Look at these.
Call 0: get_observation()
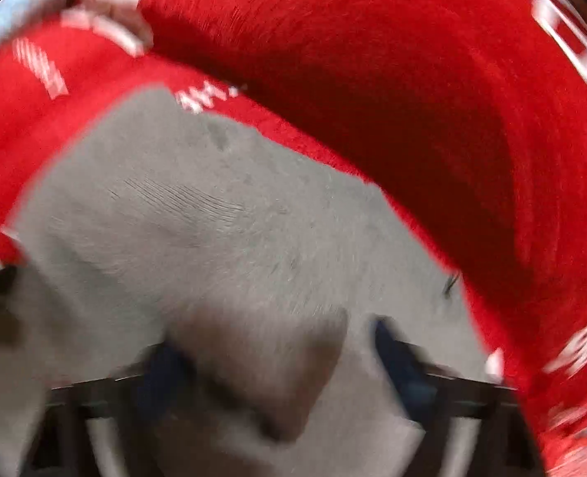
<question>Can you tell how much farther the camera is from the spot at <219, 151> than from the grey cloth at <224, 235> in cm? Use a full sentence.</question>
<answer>With the grey cloth at <224, 235> set to zero depth, the spot at <219, 151> sits at 2.7 cm.</answer>
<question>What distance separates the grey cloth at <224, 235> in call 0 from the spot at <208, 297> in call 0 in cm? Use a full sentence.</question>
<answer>Going straight from the grey cloth at <224, 235> in call 0 to the spot at <208, 297> in call 0 covers 4.1 cm.</answer>
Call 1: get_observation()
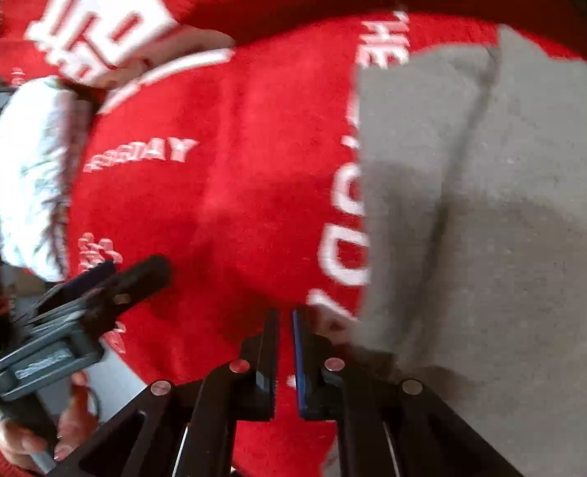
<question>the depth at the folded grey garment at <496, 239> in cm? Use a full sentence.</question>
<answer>From the viewpoint of this photo, the folded grey garment at <496, 239> is 7.8 cm away.</answer>
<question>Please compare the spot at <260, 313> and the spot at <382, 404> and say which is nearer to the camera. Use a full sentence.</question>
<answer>Looking at the spot at <260, 313> and the spot at <382, 404>, the camera sits closer to the spot at <382, 404>.</answer>
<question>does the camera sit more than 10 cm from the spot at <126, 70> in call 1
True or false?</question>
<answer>true</answer>
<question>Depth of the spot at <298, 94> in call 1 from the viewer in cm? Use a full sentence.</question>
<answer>From where the picture was taken, the spot at <298, 94> in call 1 is about 16.1 cm away.</answer>
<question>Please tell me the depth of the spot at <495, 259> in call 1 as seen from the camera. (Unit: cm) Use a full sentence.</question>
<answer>The distance from the camera to the spot at <495, 259> in call 1 is 7.8 cm.</answer>
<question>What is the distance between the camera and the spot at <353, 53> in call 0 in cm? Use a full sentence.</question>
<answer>Along the camera's viewing axis, the spot at <353, 53> in call 0 is 16.4 cm out.</answer>
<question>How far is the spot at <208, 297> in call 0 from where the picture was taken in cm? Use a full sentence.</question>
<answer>The picture puts the spot at <208, 297> in call 0 at a depth of 13.8 cm.</answer>
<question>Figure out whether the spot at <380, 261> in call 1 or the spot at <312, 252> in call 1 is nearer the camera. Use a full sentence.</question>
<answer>Of the two, the spot at <312, 252> in call 1 and the spot at <380, 261> in call 1, the one nearest the camera is the spot at <380, 261> in call 1.</answer>
